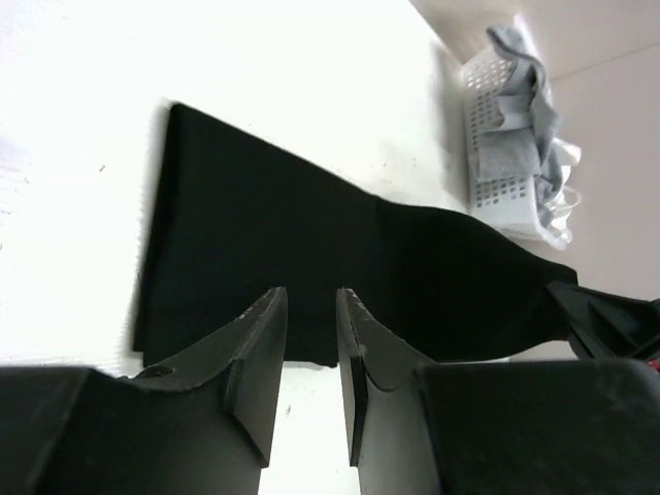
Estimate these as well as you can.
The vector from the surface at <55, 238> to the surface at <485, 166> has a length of 528 millimetres.
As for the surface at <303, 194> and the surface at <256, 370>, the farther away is the surface at <303, 194>.
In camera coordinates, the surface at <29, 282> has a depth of 193 millimetres.
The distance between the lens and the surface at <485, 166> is 565 millimetres.
